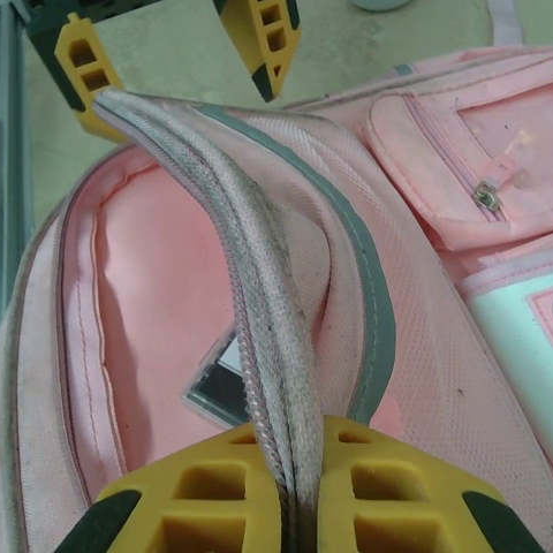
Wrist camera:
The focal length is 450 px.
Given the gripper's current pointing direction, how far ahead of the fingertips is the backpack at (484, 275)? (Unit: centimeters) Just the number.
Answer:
12.0
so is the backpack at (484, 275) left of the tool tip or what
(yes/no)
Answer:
no
